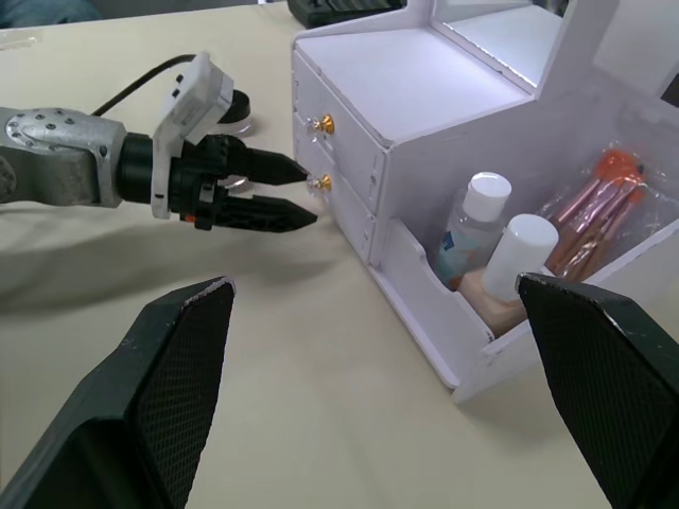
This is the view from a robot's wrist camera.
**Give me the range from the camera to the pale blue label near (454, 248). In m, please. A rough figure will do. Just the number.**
0.26

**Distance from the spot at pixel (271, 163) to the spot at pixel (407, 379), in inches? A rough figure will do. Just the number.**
8

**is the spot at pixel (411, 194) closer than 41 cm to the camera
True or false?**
true

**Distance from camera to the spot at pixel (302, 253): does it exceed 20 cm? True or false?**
true

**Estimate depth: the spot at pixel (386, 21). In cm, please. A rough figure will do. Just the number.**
36

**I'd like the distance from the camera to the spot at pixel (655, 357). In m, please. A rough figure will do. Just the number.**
0.06

